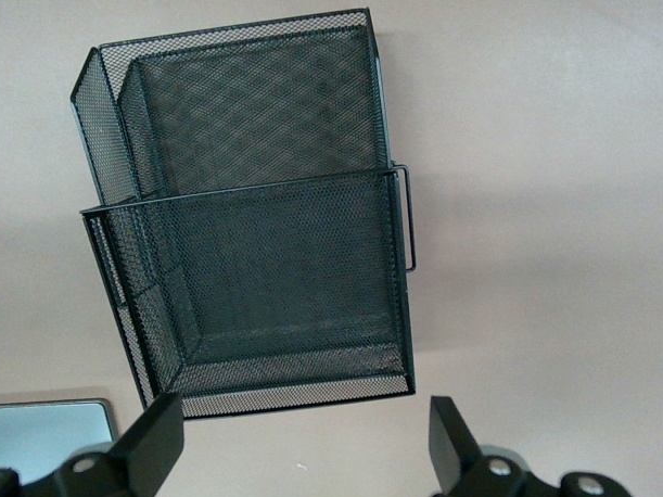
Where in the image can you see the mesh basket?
(260, 219)

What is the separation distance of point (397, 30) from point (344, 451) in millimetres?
520

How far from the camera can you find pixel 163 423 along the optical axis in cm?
13.3

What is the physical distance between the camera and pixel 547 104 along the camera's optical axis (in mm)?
444

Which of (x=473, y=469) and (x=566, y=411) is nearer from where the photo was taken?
(x=473, y=469)

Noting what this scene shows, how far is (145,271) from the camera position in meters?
0.407

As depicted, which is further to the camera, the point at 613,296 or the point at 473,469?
the point at 613,296

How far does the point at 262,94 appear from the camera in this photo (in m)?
0.446

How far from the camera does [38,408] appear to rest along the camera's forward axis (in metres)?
0.547

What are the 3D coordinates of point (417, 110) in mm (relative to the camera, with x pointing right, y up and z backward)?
(92, 148, -448)

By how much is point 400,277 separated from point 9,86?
45.6 cm

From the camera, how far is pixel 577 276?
0.493 meters

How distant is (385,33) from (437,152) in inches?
5.27

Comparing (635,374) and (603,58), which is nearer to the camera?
(603,58)

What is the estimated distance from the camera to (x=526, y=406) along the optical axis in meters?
0.541

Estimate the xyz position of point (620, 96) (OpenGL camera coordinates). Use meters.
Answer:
(0.308, 0.162, -0.440)

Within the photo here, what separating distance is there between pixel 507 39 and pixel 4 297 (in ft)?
2.124

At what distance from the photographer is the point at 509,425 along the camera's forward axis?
1.801 feet
